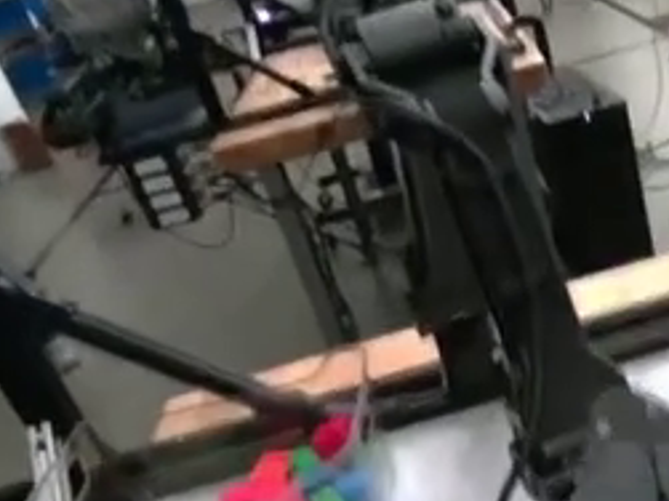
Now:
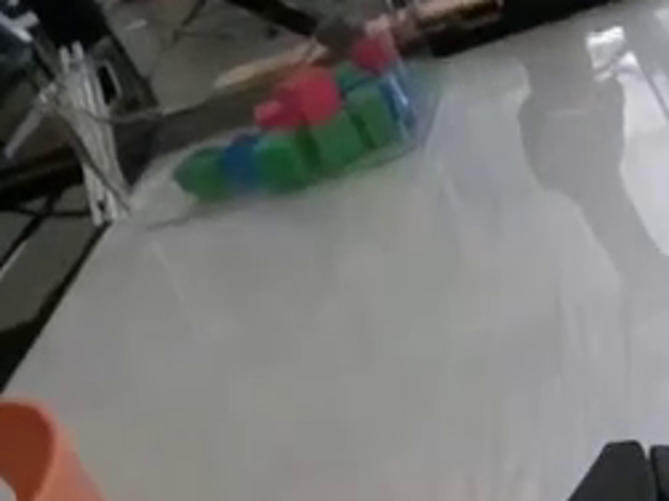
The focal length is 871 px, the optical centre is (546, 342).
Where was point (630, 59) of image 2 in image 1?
hidden
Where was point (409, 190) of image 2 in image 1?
out of view
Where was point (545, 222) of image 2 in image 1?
out of view
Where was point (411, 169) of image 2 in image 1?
out of view
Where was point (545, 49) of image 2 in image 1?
[486, 439]
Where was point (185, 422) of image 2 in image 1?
out of view
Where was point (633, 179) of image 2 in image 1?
out of view
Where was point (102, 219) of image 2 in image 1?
out of view
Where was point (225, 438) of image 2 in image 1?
out of view
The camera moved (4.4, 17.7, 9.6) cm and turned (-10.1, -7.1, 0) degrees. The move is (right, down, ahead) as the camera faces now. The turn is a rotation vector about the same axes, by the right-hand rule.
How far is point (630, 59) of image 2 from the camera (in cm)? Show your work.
Match in image 1: hidden, so can't triangulate
Depth by eye ≈ 60.8 cm
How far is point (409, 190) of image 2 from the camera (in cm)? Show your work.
Match in image 1: out of view, so can't triangulate
Depth by eye ≈ 55.5 cm
